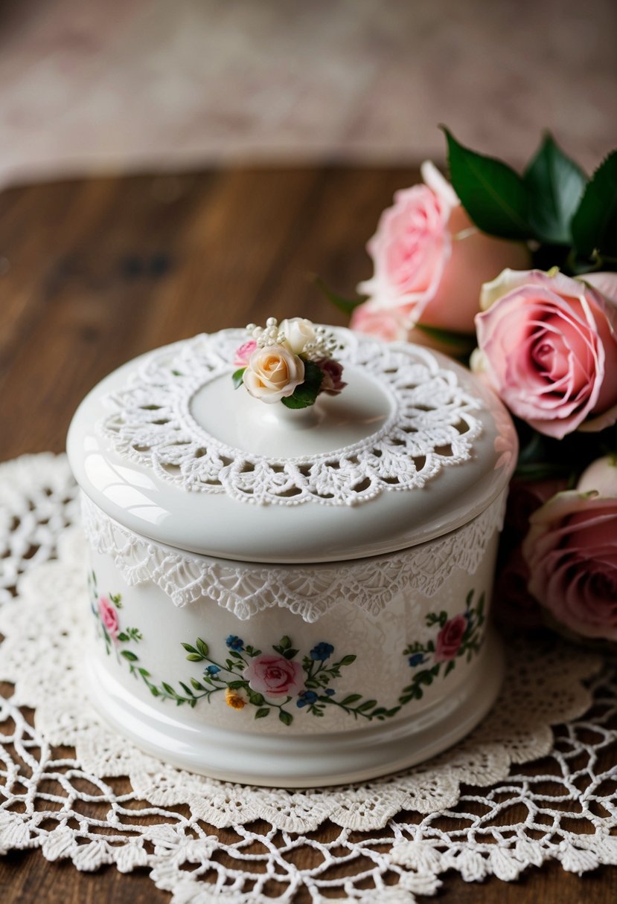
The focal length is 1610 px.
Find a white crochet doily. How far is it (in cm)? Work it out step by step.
Location: (305, 479)
Edges: (99, 425), (481, 427)
Size in the image = sqrt((481 - 99)^2 + (427 - 425)^2) = 382 px
Physical size: about 12.8 cm
Distance from the camera = focal length * physical size / size in the image = 1610 * 12.8 / 382 = 53.9 cm
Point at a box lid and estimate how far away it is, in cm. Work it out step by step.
Location: (289, 456)
Edges: (68, 452), (513, 452)
Size in the image = 513 - 68 = 445 px
Physical size: about 14.6 cm
Distance from the camera = focal length * physical size / size in the image = 1610 * 14.6 / 445 = 52.8 cm
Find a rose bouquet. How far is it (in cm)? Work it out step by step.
Location: (527, 350)
Edges: (447, 133), (592, 635)
Size in the image = sqrt((592 - 447)^2 + (635 - 133)^2) = 523 px
Physical size: about 19.1 cm
Distance from the camera = focal length * physical size / size in the image = 1610 * 19.1 / 523 = 58.8 cm
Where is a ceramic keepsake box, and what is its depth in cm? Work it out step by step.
Location: (292, 556)
Edges: (271, 321), (310, 783)
Size in the image = sqrt((310 - 271)^2 + (783 - 321)^2) = 464 px
Physical size: about 15.4 cm
Distance from the camera = focal length * physical size / size in the image = 1610 * 15.4 / 464 = 53.4 cm
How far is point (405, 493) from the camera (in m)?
0.509
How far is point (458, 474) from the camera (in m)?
0.519
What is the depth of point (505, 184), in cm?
59.5
